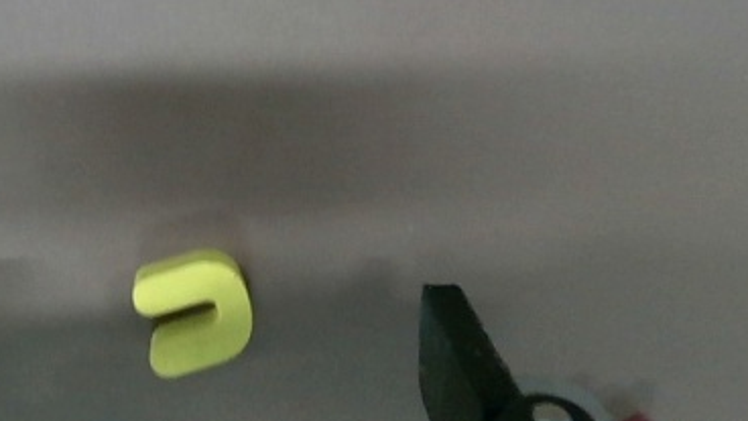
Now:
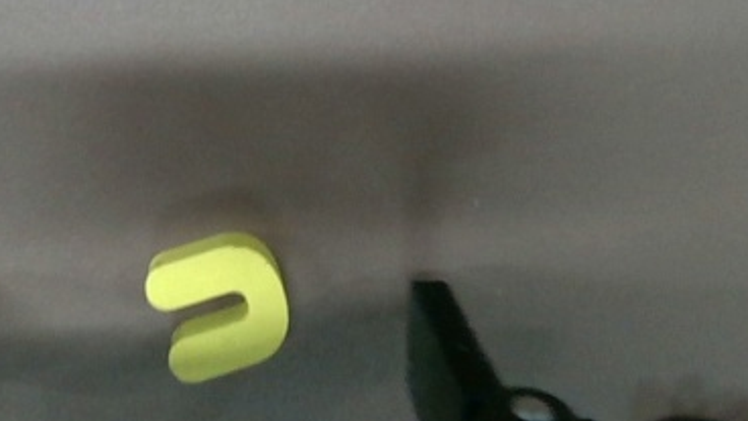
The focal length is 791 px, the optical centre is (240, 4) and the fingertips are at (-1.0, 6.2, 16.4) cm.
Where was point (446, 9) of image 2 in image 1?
[393, 65]
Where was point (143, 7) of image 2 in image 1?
[136, 55]
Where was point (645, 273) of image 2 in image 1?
[555, 279]
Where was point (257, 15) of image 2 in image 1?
[234, 64]
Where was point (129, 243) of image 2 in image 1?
[113, 238]
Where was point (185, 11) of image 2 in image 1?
[173, 59]
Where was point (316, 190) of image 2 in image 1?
[280, 208]
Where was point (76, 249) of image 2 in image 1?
[63, 240]
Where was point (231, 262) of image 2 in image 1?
[204, 275]
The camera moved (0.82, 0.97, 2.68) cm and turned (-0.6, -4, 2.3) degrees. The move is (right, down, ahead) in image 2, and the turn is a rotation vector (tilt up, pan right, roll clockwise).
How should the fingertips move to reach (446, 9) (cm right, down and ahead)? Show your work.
Same point in image 1: (393, 65)
Lens distortion: small
With the camera's turn undone = (393, 65) rotated by (0.6, 4, -2.3) degrees = (453, 50)
Parallax in y = 50 − 9 = 41 px
Pixels from centre = 50 − 4 = 46 px
Depth = (focal length × move down − pixels from centre × move ahead) / parallax = (791 × 0.97 − 46 × 2.68) / 41 = (767.27 − 123.28) / 41 = 643.99 / 41 = 15.7 cm
Right of the camera = (x − centre x) × depth / focal length = (446 − 240) × 15.7 / 791 = 4.1 cm
Down from the camera = (y − centre y) × depth / focal length = (9 − 4) × 15.7 / 791 = 0.1 cm
Offset = (right, down, depth) − fingertips = (4.1, 0.1, 15.7) − (-1.0, 6.2, 16.4) = (5.1, -6.1, -0.7) cm
Would closing now pinch that exact spot? no
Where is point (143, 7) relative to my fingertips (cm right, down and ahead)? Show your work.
Same point in image 1: (136, 55)
Lens distortion: small
With the camera's turn undone = (136, 55) rotated by (0.6, 4, -2.3) degrees = (194, 49)
Parallax in x = 194 − 143 = 51 px
Pixels from centre = 194 − 240 = -46 px
Depth = (focal length × move right − pixels from centre × move ahead) / parallax = (791 × 0.82 − (-46) × 2.68) / 51 = (648.62 − (-123.28)) / 51 = 771.9 / 51 = 15.1 cm
Right of the camera = (x − centre x) × depth / focal length = (143 − 240) × 15.1 / 791 = -1.9 cm
Down from the camera = (y − centre y) × depth / focal length = (7 − 4) × 15.1 / 791 = 0.1 cm
Offset = (right, down, depth) − fingertips = (-1.9, 0.1, 15.1) − (-1.0, 6.2, 16.4) = (-0.9, -6.1, -1.3) cm
Would closing now pinch that exact spot? no
